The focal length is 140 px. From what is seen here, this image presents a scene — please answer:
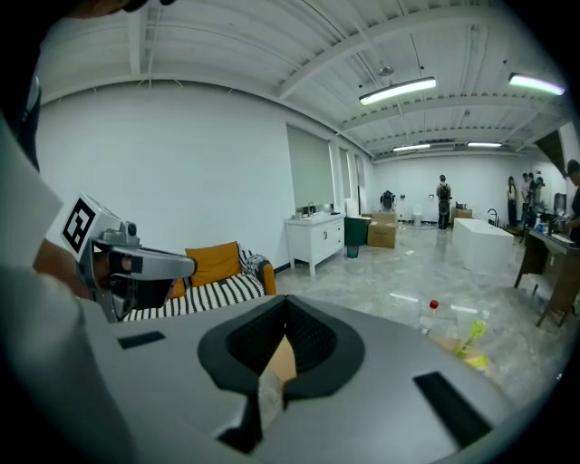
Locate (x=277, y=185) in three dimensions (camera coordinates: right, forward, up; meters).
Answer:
(-0.145, 1.966, 0.668)

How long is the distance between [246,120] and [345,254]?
274.7cm

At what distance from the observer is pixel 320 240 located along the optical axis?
1926 mm

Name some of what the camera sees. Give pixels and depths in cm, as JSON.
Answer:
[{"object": "white cabinet", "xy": [318, 236], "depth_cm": 189.1}]

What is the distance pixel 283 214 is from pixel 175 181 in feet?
4.786

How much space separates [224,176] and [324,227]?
1.511 m

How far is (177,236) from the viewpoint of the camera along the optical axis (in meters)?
1.184

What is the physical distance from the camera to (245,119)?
152.0 cm

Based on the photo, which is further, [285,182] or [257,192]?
[285,182]

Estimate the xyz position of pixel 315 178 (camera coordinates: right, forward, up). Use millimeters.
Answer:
(608, 2801, 1125)

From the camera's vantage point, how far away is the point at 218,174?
1416 mm

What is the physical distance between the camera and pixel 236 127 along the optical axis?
1464 millimetres

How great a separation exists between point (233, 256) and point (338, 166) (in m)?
3.155

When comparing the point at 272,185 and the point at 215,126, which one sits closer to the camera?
the point at 215,126

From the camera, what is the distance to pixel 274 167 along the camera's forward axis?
1.899 meters

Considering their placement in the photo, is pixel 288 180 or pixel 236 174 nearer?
pixel 236 174

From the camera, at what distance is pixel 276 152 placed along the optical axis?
1910 mm

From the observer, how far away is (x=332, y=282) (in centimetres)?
167.7
